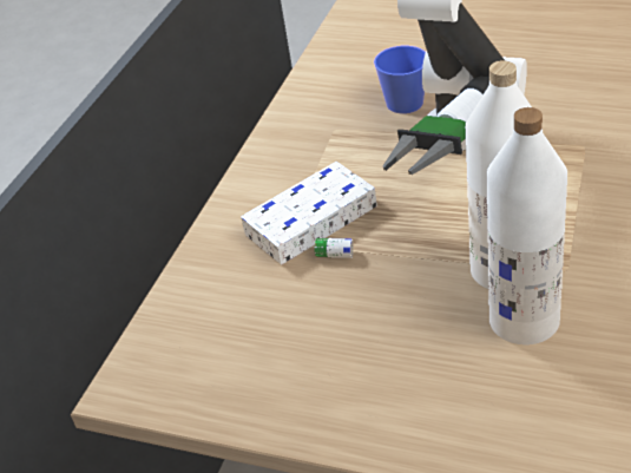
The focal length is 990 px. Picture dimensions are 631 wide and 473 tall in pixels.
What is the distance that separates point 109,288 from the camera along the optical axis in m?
1.645

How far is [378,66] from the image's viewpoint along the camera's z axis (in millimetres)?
1584

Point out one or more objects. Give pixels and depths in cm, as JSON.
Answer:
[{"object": "bottle", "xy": [526, 234], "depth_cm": 108.2}, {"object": "box", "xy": [309, 212], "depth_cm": 138.7}, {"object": "battery", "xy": [334, 248], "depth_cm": 134.6}, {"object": "cup", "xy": [405, 85], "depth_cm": 155.3}]

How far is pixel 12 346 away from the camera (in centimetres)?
142.1

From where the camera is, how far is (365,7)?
1.875 meters

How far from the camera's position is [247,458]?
1.151 m

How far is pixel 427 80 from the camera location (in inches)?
56.82

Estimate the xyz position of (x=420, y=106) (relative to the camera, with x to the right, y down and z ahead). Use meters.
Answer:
(0.171, -0.211, 1.604)

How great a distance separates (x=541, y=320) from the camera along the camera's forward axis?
1.175 m

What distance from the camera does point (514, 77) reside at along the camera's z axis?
1.098 metres

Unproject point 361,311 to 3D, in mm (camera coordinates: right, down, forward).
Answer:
(60, 98, 1280)
